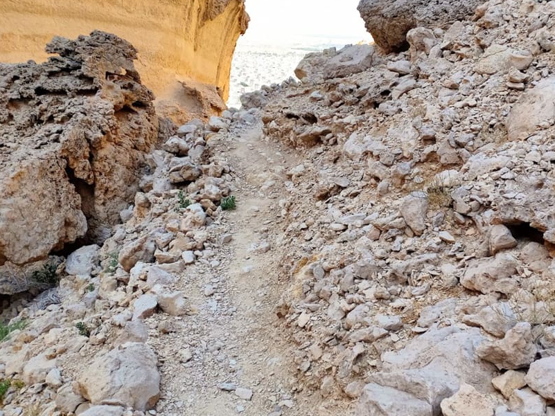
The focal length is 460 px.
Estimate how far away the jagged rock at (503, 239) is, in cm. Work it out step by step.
Endpoints: (496, 224), (496, 253)
Actual size: about 24.2 cm
Size in the image = 253 - 224 = 29 px
Depth = focal length * actual size / size in the image = 460 * 24.2 / 29 = 383.9 cm
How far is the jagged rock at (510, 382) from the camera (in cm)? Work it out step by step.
Endpoints: (498, 391), (523, 372)
Actual size: about 19.4 cm
Size in the image = sqrt((523 - 498)^2 + (391 - 372)^2) = 31 px
Depth = focal length * actual size / size in the image = 460 * 19.4 / 31 = 287.9 cm
